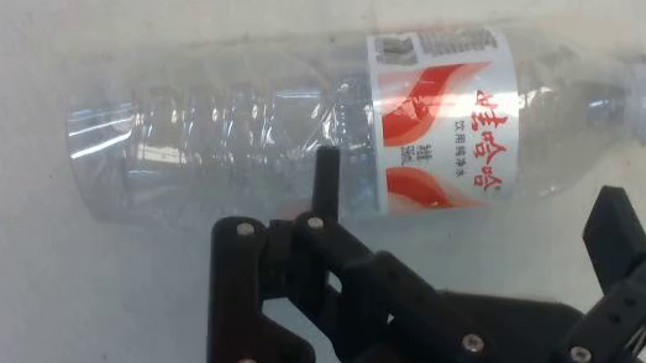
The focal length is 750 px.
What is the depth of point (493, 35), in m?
0.264
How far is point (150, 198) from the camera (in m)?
0.264
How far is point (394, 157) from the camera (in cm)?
25.5
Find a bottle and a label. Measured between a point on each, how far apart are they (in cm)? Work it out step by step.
Bottle: at (462, 116), depth ≈ 25.0 cm
Label: at (445, 94), depth ≈ 24.9 cm
Offset across the image ≈ 0.9 cm
Depth offset = 25.0 − 24.9 = 0.1 cm
Distance = √(offset across the image² + depth offset²) = √(0.9² + 0.1²) = 0.9 cm
